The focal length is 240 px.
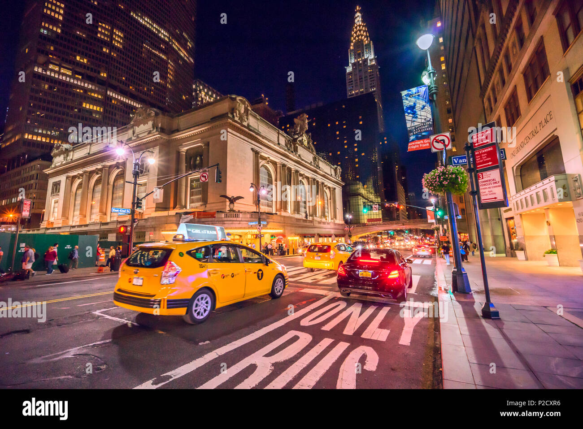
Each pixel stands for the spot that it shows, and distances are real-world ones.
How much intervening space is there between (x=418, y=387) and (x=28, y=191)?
115 m

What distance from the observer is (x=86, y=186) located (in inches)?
2024

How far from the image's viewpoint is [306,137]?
62.5m

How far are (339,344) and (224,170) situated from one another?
34.8m

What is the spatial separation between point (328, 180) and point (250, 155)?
3308 cm

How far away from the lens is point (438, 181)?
9477 mm

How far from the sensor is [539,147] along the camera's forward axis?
15.1m

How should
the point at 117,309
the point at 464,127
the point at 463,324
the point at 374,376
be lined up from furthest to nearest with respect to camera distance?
the point at 464,127 > the point at 117,309 > the point at 463,324 > the point at 374,376

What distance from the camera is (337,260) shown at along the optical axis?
1403 cm

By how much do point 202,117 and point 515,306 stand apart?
4464 cm

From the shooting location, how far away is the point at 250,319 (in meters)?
5.95

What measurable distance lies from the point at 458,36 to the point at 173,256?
4966 cm

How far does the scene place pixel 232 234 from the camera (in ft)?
123

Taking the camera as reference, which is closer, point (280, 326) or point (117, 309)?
point (280, 326)

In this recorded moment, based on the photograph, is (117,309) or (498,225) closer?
(117,309)

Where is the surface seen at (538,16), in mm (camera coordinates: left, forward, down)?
(-13600, 13422, -10900)

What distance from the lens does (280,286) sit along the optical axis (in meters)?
8.20

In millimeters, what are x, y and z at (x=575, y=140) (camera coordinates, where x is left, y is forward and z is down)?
(-13231, 11367, -3446)

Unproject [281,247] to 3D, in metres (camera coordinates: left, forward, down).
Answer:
(1.54, 38.94, 5.29)

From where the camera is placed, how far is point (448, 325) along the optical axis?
211 inches

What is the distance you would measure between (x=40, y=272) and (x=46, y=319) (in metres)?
15.4

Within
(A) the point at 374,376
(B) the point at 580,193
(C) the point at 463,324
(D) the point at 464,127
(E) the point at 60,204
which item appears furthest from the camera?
(E) the point at 60,204

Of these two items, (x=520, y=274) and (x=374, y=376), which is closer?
(x=374, y=376)
